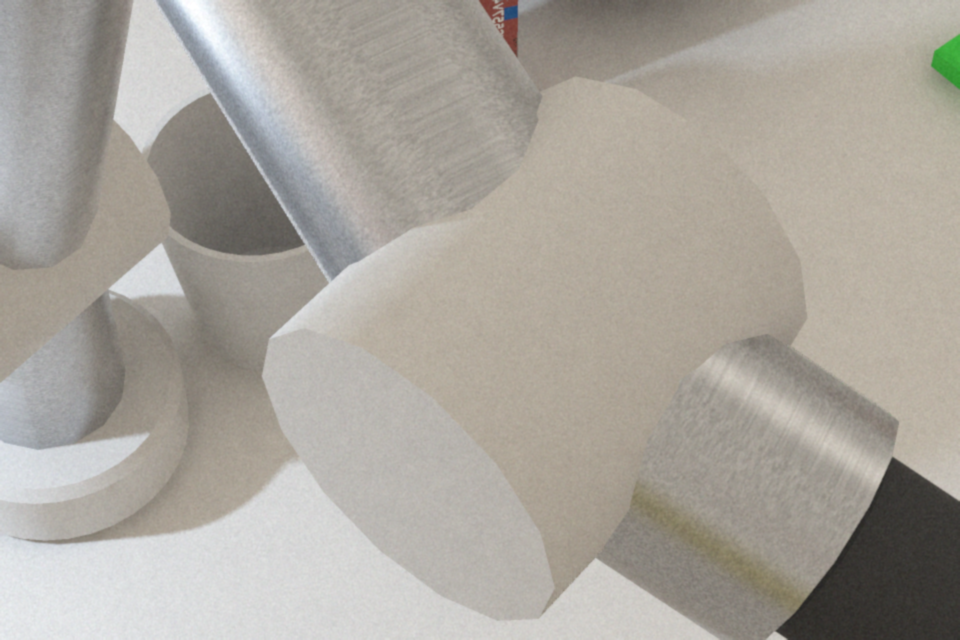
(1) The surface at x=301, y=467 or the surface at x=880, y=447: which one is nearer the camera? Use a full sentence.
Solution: Measured from the camera, the closer of the surface at x=301, y=467 and the surface at x=880, y=447 is the surface at x=880, y=447.
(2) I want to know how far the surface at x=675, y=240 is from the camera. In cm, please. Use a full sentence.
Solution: The distance from the camera to the surface at x=675, y=240 is 48 cm.
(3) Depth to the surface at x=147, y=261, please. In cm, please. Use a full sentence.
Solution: From the viewpoint of this photo, the surface at x=147, y=261 is 101 cm away.
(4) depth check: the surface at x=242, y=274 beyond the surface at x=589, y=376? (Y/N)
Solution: Y.
